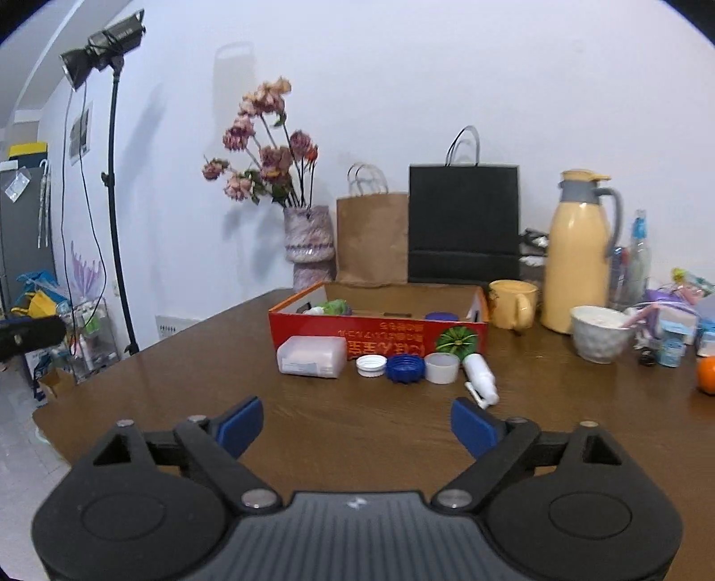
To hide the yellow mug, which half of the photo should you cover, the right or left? right
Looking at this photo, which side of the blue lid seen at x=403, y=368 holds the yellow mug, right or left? right
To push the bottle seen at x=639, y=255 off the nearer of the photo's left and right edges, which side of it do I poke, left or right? left
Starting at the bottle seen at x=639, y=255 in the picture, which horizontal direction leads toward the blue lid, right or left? left
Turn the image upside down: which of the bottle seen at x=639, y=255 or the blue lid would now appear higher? the blue lid
